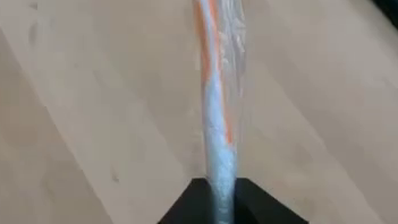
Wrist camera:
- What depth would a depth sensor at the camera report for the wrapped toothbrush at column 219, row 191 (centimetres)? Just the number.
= 9.7
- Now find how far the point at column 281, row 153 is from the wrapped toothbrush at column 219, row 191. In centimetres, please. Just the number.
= 13.8
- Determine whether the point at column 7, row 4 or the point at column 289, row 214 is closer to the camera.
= point at column 289, row 214
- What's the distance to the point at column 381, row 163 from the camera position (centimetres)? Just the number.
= 25.9
